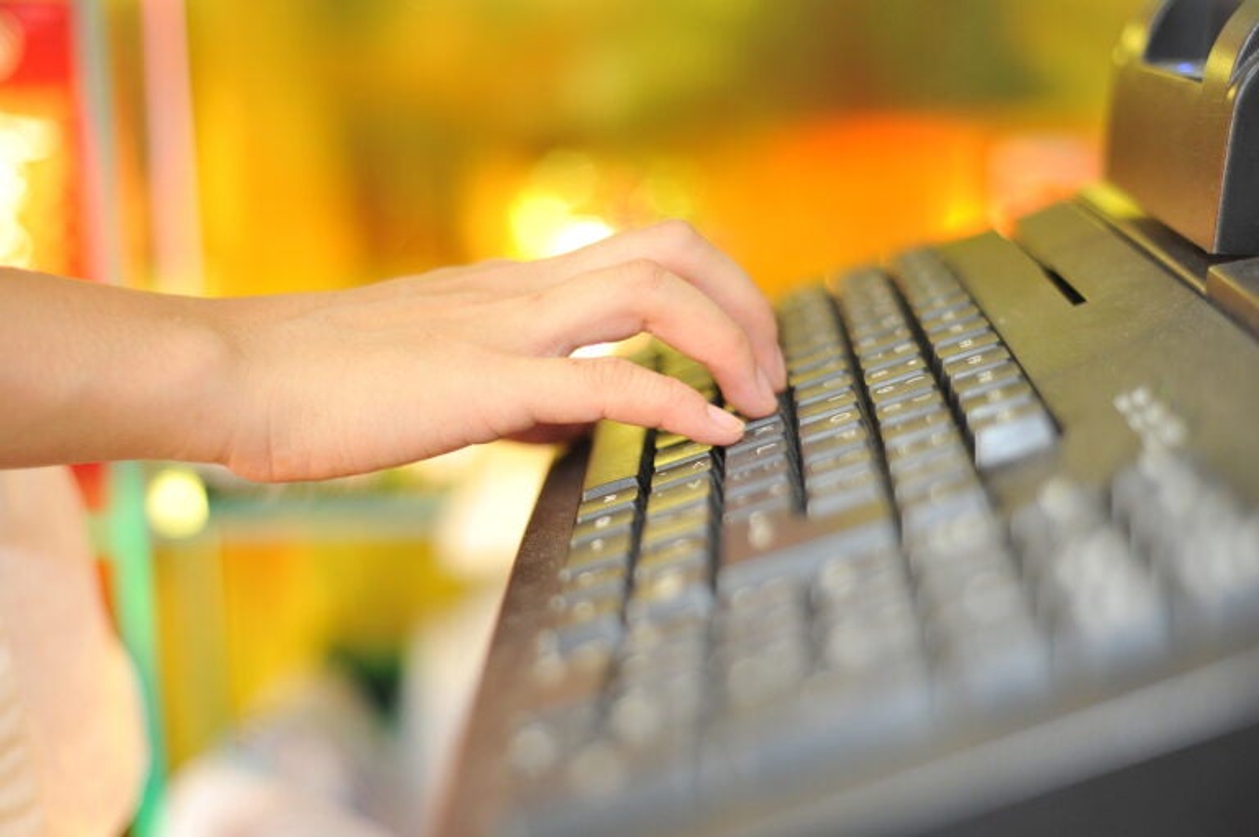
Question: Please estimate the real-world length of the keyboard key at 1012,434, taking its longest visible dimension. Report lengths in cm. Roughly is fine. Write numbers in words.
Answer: two centimetres

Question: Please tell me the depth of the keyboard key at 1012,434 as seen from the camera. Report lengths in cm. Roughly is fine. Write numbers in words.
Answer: fifty centimetres

